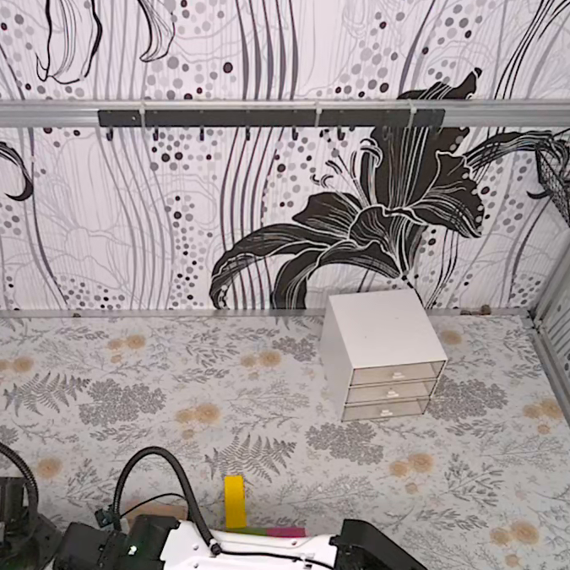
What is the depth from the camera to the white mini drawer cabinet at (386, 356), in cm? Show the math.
Opposite edges: (383, 293), (388, 419)
True span ≈ 21.7 cm
Apparent span = √((388 − 383)² + (419 − 293)²) = 126 px
Focal length ≈ 620 px
Depth = focal length × true span ÷ apparent span = 620 × 21.7 ÷ 126 = 106.8 cm
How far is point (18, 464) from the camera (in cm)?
68.8
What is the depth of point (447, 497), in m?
0.981
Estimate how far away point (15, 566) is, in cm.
62.0
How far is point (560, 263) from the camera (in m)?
1.172
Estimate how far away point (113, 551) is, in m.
0.689
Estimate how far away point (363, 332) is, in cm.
100.5
